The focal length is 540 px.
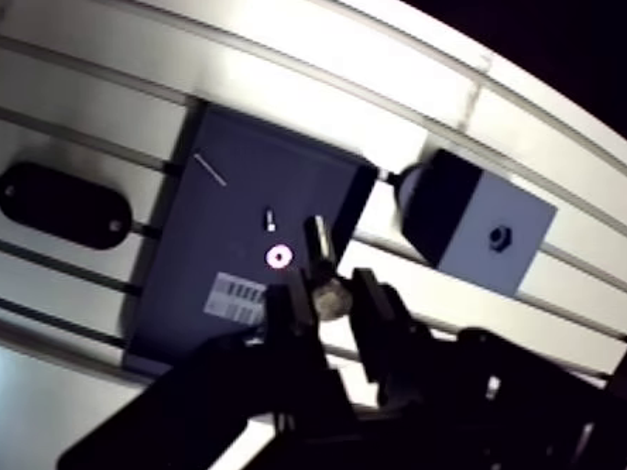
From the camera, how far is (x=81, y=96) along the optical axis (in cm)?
33.8

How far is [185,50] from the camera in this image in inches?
13.49

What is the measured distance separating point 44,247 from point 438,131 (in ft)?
1.024

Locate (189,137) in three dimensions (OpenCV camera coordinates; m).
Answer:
(-0.085, -0.068, 0.364)

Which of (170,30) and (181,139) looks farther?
(181,139)

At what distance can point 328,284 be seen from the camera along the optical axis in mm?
174

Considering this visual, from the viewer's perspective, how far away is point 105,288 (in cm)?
39.1

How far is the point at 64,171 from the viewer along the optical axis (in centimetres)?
35.4

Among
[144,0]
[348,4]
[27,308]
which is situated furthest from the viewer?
[27,308]

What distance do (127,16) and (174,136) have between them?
3.55 inches

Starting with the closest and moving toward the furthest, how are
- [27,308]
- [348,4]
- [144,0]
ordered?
1. [144,0]
2. [348,4]
3. [27,308]

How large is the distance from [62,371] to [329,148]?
0.894ft

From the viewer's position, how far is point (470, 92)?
0.394m

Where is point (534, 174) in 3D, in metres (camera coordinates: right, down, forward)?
(0.192, -0.051, 0.439)

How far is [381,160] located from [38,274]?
27.5 centimetres

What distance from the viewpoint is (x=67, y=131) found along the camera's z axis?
349mm

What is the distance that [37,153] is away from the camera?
34.5 cm

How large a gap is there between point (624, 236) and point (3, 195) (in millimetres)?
551

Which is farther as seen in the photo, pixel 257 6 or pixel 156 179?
pixel 156 179

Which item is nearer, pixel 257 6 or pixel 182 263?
pixel 257 6

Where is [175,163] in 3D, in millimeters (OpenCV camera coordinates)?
(-95, -51, 368)

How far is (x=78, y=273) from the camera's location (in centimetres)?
38.6

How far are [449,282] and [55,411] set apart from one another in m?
0.353
